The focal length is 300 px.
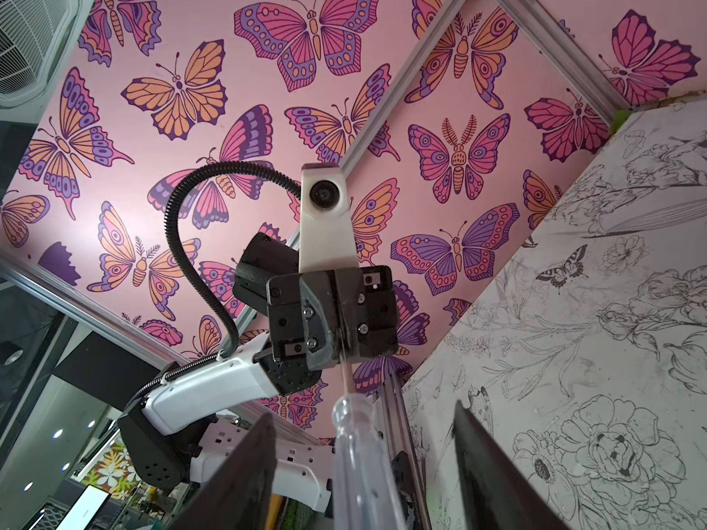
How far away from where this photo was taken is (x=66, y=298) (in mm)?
699

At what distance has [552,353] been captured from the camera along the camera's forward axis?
1.373 ft

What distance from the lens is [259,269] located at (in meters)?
0.30

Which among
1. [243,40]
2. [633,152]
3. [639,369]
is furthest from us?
[243,40]

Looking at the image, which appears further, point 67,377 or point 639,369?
point 67,377

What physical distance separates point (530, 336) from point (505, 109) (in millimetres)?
434

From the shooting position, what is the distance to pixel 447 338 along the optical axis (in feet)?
2.15

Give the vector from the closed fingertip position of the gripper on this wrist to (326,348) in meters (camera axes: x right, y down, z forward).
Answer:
(-0.019, 0.001, 0.095)

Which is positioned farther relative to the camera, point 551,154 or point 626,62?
point 551,154

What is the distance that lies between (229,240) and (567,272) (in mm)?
660

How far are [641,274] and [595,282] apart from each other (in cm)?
5.5

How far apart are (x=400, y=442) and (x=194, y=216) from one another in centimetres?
62.0

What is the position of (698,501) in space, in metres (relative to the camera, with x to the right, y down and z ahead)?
(0.281, 0.179, 0.237)

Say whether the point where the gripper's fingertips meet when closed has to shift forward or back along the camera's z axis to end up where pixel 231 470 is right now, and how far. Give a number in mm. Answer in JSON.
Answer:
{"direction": "back", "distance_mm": 24}

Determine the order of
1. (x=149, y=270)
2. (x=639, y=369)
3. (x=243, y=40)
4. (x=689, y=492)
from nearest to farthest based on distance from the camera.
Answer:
(x=689, y=492)
(x=639, y=369)
(x=243, y=40)
(x=149, y=270)

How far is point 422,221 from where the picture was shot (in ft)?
2.18

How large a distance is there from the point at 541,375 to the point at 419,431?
258mm

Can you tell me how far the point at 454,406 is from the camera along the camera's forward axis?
526 mm

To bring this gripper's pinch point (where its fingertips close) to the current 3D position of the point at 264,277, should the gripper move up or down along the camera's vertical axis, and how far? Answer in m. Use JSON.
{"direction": "up", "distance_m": 0.037}

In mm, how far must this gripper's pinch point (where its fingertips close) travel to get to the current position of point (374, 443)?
11

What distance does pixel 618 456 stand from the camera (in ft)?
0.97

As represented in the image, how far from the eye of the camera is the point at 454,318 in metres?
0.73

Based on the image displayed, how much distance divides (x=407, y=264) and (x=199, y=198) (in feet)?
1.57

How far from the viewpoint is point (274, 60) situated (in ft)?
1.92

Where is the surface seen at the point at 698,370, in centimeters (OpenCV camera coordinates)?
(33.1, 9.4, 27.7)

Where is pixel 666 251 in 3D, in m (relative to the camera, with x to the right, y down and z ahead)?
(0.390, -0.015, 0.358)

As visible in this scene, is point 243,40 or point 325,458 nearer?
point 325,458
